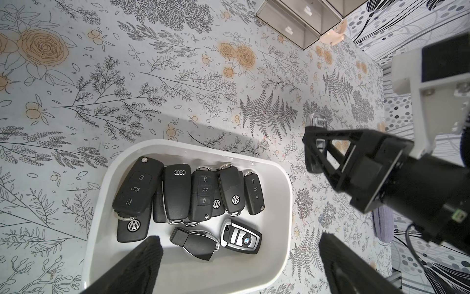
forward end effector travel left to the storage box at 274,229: 5 in
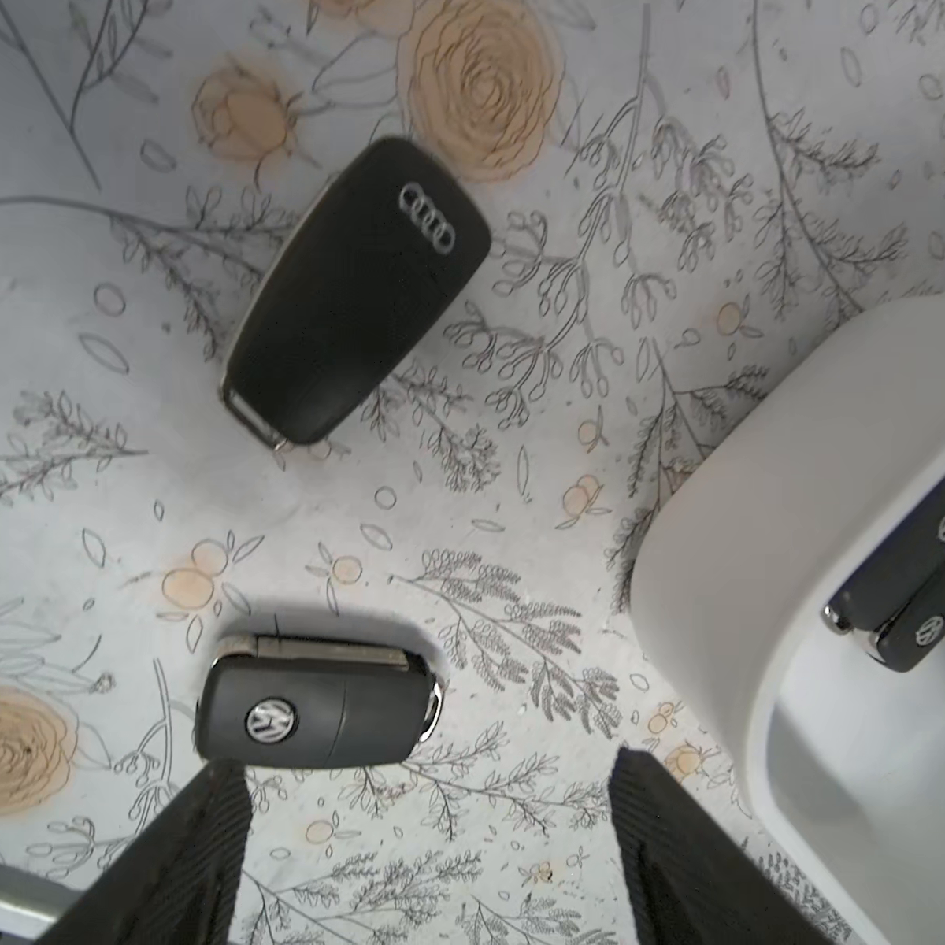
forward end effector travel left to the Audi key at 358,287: 2 in
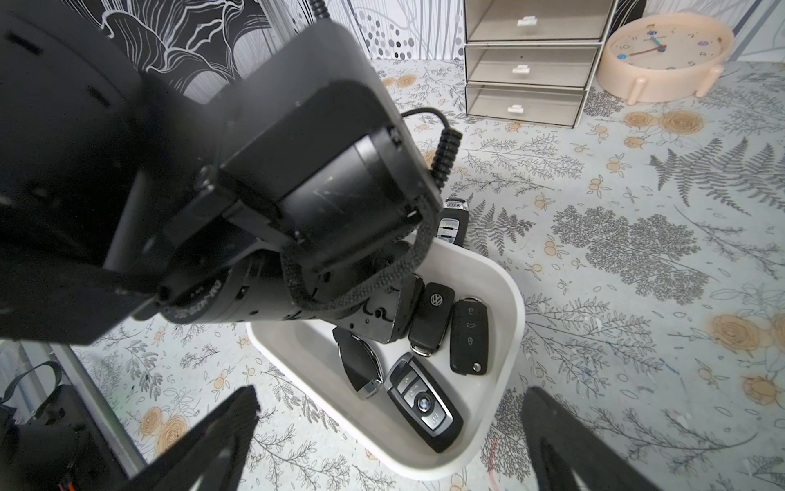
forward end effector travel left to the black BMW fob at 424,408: 4 in
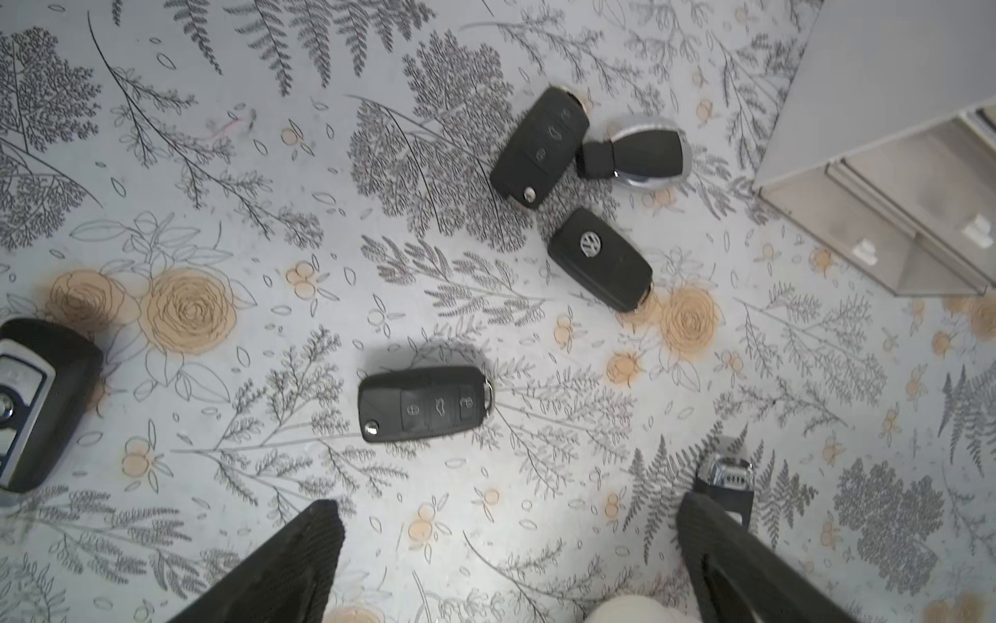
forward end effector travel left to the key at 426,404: 3 in
